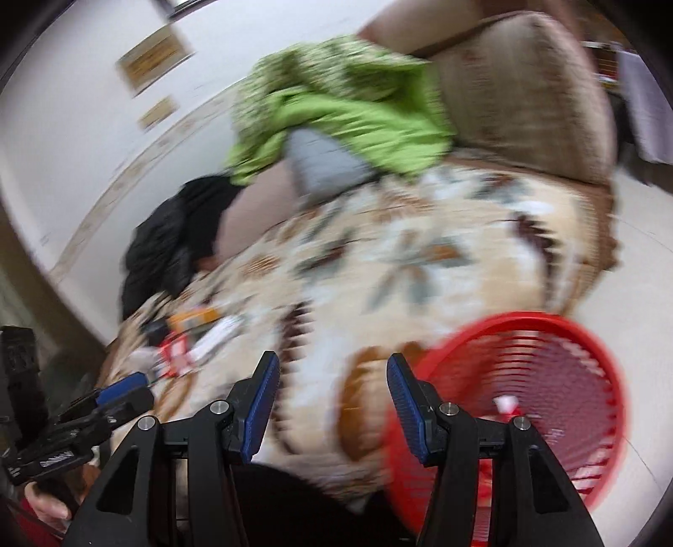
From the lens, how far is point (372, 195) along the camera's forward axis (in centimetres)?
59.4

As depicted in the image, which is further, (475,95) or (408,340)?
(475,95)

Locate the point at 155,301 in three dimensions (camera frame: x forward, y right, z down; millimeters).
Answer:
(796, -653, 40)

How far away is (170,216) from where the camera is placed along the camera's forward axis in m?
0.78

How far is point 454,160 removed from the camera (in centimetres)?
53.9

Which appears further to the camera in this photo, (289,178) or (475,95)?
(289,178)

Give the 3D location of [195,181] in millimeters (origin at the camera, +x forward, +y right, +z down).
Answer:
(916, -576, -463)

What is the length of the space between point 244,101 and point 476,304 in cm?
92.3

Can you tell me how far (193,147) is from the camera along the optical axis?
2.866ft

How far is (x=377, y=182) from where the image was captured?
2.108 ft

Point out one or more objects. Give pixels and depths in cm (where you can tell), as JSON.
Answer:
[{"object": "small white-and-red scrap", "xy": [507, 405]}, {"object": "red mesh basket", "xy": [517, 317]}, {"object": "red-and-white wrapper", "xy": [178, 351], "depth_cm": 41.3}]

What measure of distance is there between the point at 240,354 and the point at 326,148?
61.2 cm

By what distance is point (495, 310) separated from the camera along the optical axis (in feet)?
0.79

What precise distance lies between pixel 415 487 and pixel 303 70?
1030 mm

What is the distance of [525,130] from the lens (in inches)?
12.33

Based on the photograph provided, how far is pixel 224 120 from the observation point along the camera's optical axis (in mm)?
866

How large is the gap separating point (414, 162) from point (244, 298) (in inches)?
20.19

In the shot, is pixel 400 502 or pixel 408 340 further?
pixel 408 340
